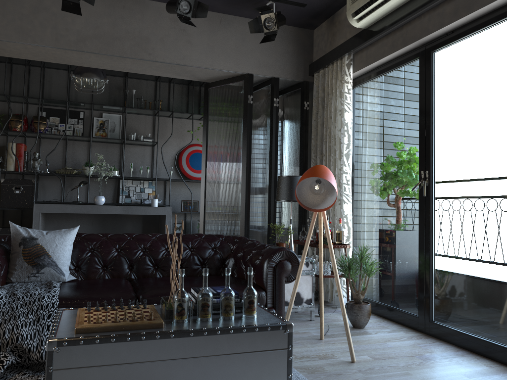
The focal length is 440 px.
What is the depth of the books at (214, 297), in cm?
272.9
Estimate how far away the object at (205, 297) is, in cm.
245.5
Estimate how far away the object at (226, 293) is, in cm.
249.9
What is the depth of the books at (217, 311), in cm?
272.5
